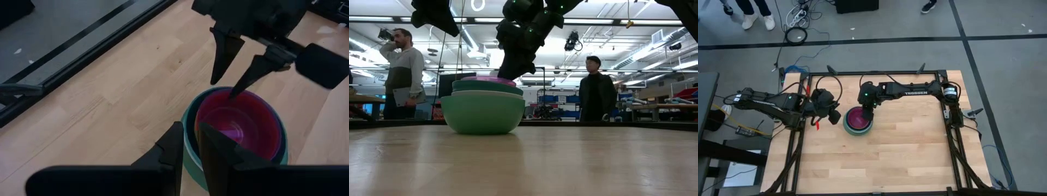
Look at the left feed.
Question: How far left or right should I steer the arm to line up with the red bowl seen at column 210, row 111? [inches] Just the number. Count right as positive.
Answer: 1.8

Question: How much distance separates the camera from the red bowl seen at column 210, row 111? [inches] Just the number.
Answer: 11.3

